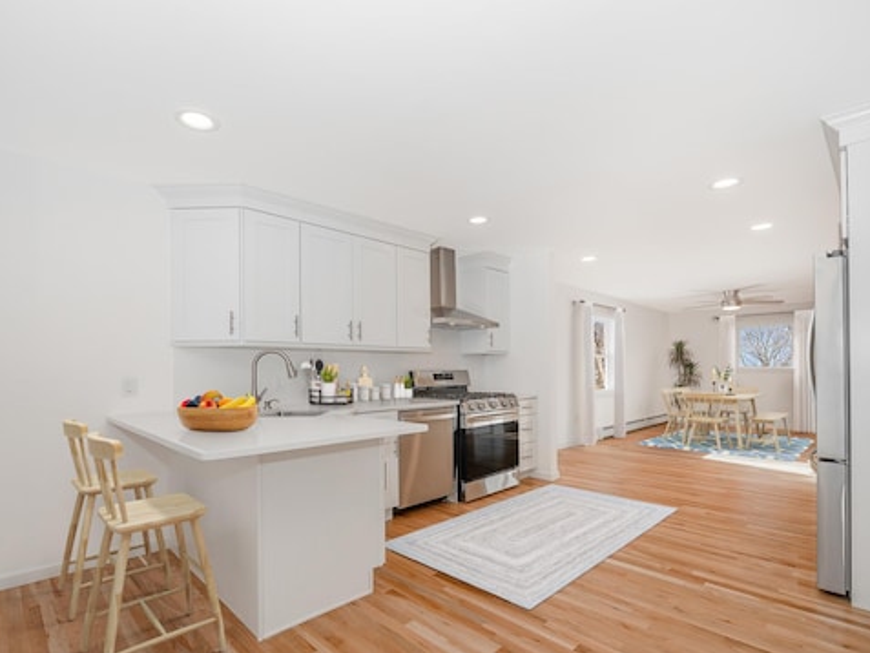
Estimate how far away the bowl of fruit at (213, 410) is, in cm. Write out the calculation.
Endpoints: (177, 410), (257, 410)
Actual size ~ 36.4 cm
Size in the image = 257 - 177 = 80 px
Focal length ~ 450 px
Depth = focal length * actual size / size in the image = 450 * 36.4 / 80 = 204.8 cm
